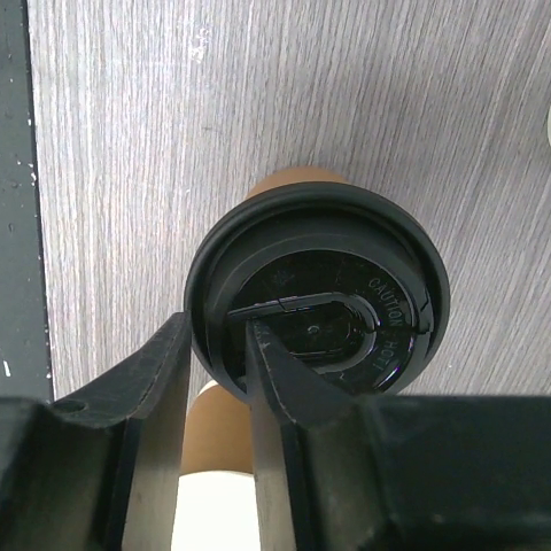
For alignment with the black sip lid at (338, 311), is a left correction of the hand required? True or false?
false

